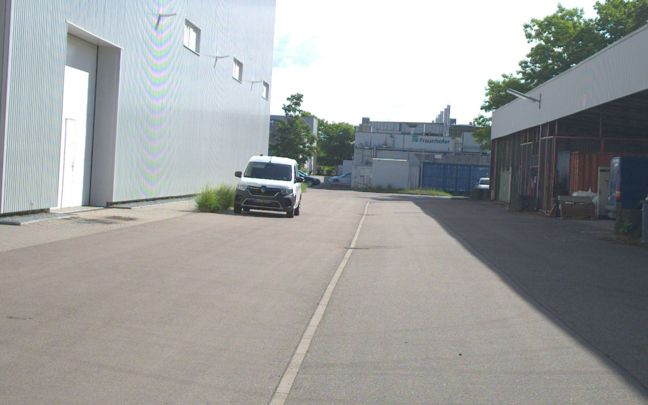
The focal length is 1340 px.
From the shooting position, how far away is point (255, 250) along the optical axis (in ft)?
79.3

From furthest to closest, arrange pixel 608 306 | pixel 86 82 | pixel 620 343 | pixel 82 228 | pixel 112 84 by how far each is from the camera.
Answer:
pixel 112 84
pixel 86 82
pixel 82 228
pixel 608 306
pixel 620 343

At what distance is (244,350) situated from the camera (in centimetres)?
1144

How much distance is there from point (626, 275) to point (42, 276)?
9523 millimetres

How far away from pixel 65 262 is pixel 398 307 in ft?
17.1

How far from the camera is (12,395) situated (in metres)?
8.56

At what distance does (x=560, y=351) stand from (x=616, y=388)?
223 centimetres

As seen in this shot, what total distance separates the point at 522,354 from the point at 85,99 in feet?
81.4

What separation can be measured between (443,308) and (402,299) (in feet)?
2.76

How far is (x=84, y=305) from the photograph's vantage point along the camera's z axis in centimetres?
1361

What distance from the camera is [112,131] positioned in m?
37.2

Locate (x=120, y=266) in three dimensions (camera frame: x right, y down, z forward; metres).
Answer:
(-2.77, 0.87, 18.30)

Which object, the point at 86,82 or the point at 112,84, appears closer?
the point at 86,82

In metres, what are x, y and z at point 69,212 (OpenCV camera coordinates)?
(-5.81, 0.23, 30.69)

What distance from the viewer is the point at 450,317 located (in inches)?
570

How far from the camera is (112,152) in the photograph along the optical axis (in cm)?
3723

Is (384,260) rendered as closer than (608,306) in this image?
No

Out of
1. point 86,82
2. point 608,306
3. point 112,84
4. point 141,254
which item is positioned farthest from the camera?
point 112,84

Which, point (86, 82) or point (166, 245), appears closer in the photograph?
point (166, 245)

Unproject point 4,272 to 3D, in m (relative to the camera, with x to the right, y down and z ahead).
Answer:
(-3.83, 0.83, 16.10)

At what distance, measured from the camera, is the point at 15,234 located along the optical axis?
23.2 metres

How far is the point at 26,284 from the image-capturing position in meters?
15.2

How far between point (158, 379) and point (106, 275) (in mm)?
7377
